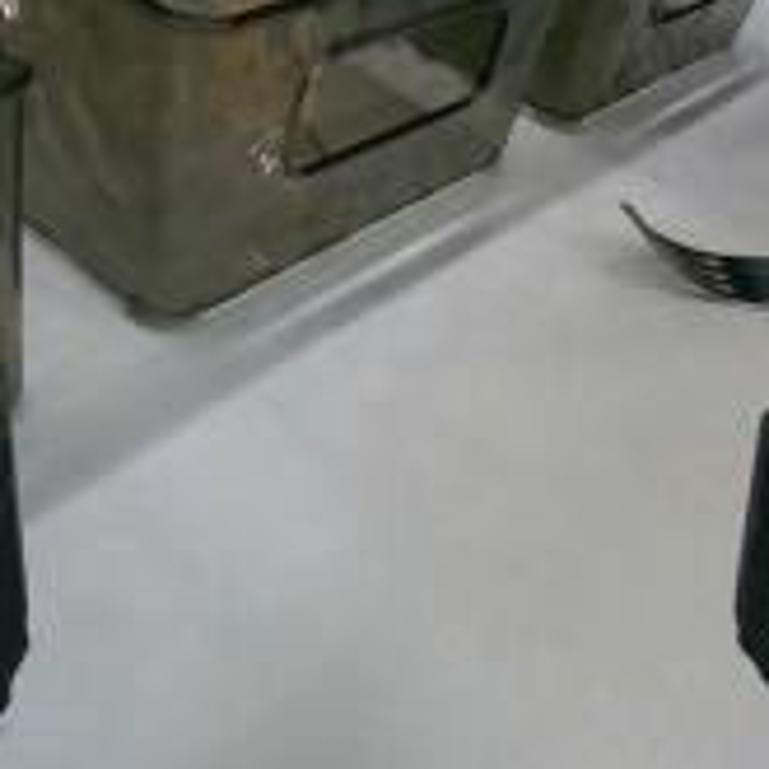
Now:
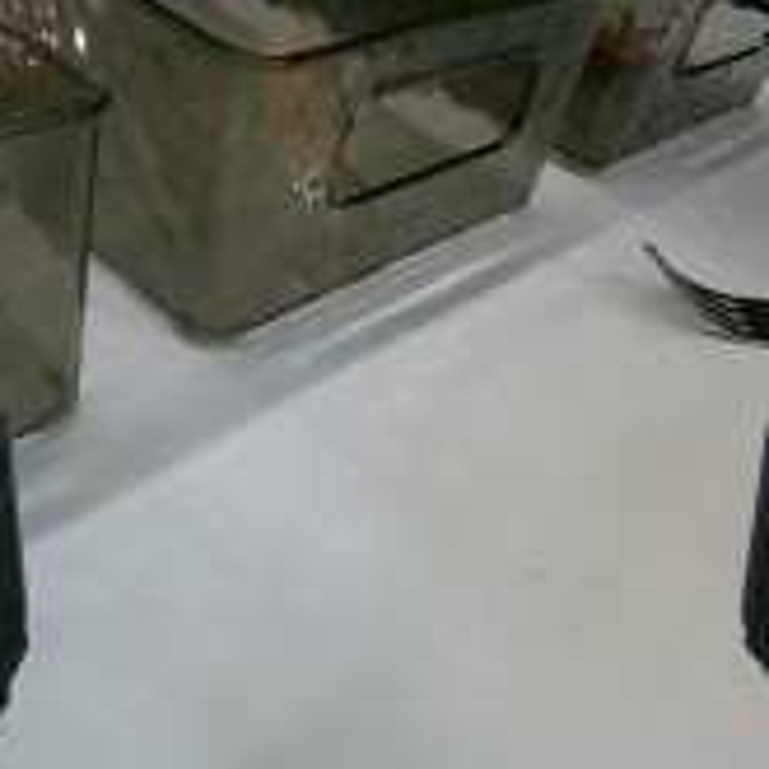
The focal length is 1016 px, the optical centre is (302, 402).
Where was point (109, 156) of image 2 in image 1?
[46, 128]
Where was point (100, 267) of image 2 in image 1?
[44, 248]
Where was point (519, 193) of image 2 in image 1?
[490, 151]
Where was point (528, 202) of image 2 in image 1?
[500, 160]
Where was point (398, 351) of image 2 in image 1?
[364, 327]
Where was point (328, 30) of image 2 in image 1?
out of view
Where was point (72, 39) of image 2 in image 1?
out of view
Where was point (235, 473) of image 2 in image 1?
[192, 467]
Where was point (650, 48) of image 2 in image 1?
out of view
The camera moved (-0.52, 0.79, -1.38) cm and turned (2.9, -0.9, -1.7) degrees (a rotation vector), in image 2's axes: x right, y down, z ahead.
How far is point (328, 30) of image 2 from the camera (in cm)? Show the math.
Same point in image 1: out of view, so can't triangulate
Depth ≈ 37.9 cm
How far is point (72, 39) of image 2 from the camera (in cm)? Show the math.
Same point in image 1: out of view, so can't triangulate
Depth ≈ 24.1 cm
